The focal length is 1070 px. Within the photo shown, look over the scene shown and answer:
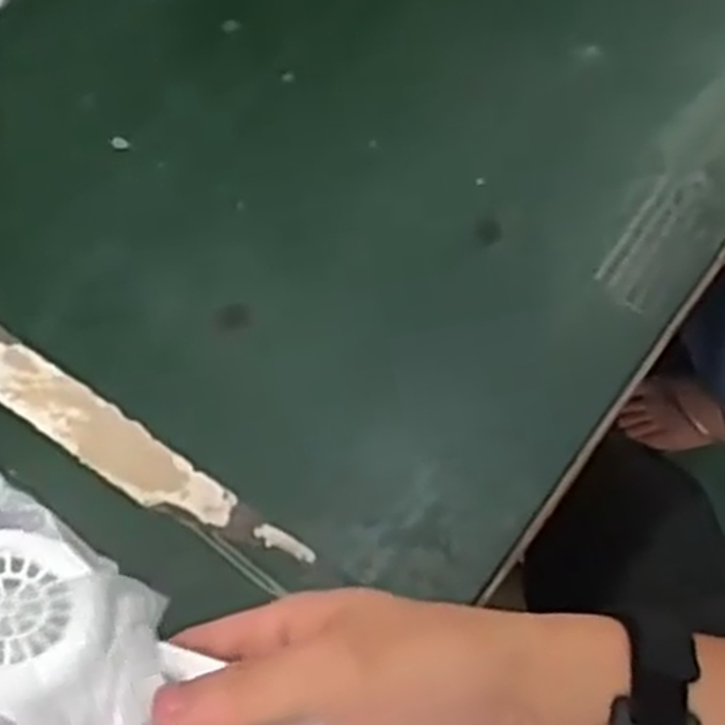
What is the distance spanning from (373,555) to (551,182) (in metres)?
0.211

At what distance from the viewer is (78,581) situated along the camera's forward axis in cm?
34.1

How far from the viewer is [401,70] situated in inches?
22.56

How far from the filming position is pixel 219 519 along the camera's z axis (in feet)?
1.603

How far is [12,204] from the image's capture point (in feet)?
1.841

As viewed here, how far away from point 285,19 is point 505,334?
220 mm

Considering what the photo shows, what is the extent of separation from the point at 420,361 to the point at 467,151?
4.70 inches

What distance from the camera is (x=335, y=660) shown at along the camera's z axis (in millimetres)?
315

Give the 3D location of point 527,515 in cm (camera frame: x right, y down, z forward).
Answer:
(7.4, 6.8, 47.5)

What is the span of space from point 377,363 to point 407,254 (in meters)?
0.058

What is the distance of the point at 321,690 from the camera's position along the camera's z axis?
314 mm

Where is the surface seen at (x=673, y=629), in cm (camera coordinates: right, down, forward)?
(10.6, 9.1, 35.4)

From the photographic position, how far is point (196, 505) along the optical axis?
0.492 m

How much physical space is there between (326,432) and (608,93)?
23.9cm

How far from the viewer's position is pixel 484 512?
47.9 centimetres

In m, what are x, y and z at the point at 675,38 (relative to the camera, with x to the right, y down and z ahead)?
(0.172, -0.178, 0.571)

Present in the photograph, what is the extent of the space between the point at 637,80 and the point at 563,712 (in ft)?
1.173

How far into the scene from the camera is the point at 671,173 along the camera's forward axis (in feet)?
1.788
